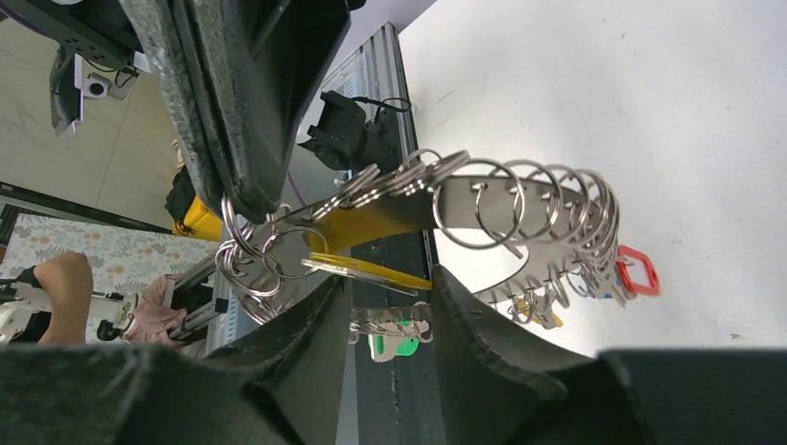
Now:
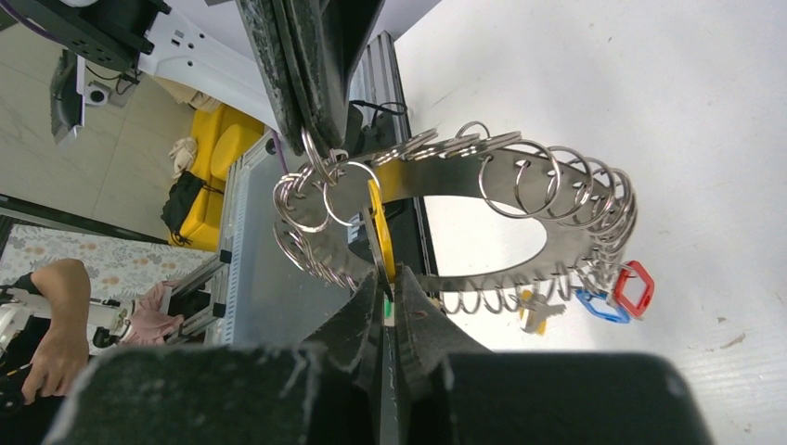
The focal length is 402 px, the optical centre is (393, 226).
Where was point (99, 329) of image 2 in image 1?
[103, 322]
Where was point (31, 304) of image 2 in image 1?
[34, 302]
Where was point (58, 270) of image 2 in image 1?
[60, 265]
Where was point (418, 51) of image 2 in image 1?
[422, 45]
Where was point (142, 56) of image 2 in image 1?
[137, 54]
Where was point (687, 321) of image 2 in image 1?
[698, 336]
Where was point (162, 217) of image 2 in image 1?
[166, 206]
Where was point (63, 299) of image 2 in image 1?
[64, 296]
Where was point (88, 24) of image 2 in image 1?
[79, 22]
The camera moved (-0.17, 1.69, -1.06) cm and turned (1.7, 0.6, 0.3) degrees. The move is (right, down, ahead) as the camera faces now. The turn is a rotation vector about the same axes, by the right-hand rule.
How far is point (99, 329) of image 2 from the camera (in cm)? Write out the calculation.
In image 1: (103, 322)
Lens distortion: small
Without the rotation = (103, 322) rotated by (-1.7, -0.6, -0.3) degrees = (95, 337)
Parallax in y = 337 - 329 = 8 px, too small to triangulate
Depth by eye ~ 94.4 cm
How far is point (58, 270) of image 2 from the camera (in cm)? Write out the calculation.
In image 1: (60, 265)
Lens distortion: small
Without the rotation = (60, 265) rotated by (-1.7, -0.6, -0.3) degrees = (52, 279)
Parallax in y = 279 - 270 = 9 px, too small to triangulate
Depth by eye ~ 80.6 cm
